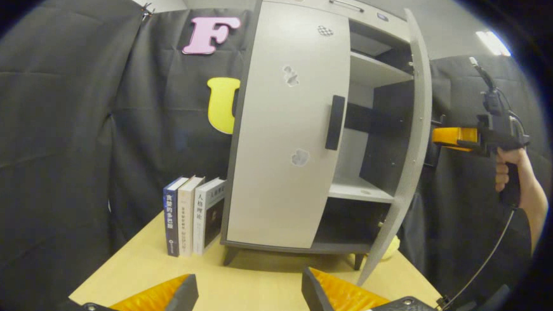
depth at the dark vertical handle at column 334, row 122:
44cm
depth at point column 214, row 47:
85cm
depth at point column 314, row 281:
12cm
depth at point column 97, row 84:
61cm
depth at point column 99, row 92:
63cm
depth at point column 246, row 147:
43cm
